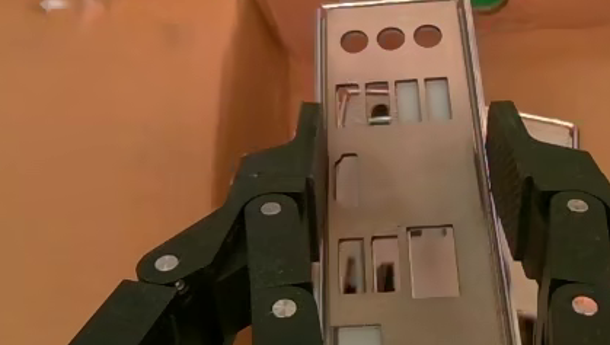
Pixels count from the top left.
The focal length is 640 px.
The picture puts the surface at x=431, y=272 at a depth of 14.8 cm.
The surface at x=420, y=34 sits 18.2 cm from the camera.
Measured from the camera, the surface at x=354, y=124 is 17.0 cm away.
